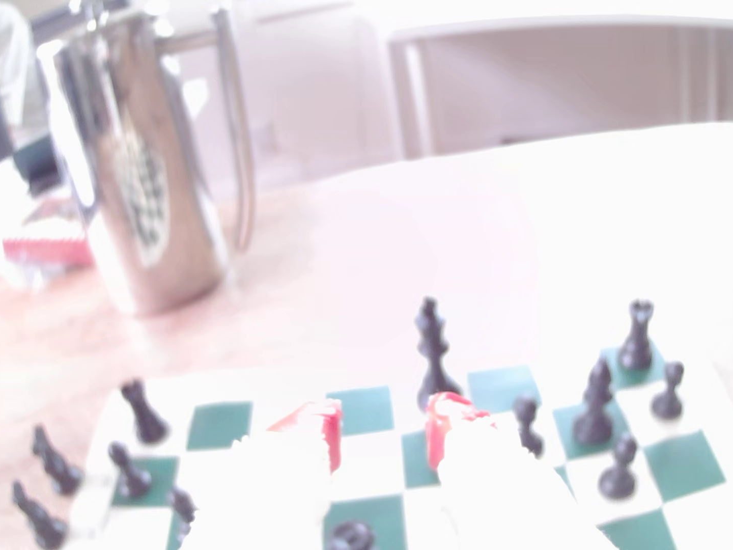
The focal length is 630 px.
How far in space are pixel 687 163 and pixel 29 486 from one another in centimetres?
59.2

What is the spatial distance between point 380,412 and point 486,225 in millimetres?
201

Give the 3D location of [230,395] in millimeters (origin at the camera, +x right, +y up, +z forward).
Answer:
(-77, -68, 343)

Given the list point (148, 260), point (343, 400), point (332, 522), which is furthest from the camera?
point (148, 260)

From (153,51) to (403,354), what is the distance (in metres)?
0.243

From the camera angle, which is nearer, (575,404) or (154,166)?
(575,404)

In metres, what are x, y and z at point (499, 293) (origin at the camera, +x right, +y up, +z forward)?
(0.083, -0.011, 0.386)

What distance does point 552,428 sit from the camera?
0.285 metres

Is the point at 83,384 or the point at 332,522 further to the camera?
the point at 83,384

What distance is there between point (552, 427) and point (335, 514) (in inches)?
4.37

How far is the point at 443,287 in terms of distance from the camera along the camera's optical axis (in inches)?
15.80

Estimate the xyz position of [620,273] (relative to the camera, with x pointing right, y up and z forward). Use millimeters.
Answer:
(166, 2, 383)

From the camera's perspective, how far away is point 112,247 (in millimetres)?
402

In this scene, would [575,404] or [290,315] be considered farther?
[290,315]

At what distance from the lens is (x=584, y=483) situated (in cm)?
25.3

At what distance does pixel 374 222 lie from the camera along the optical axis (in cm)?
49.6

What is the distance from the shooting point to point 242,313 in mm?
413

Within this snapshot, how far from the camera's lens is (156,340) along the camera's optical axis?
0.399 m

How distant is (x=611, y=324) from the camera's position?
1.125 feet

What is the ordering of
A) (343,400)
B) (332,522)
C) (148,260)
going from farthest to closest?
(148,260), (343,400), (332,522)

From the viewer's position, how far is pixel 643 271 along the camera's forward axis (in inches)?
15.00

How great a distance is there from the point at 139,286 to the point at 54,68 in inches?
6.64

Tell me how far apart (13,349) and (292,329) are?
0.234m
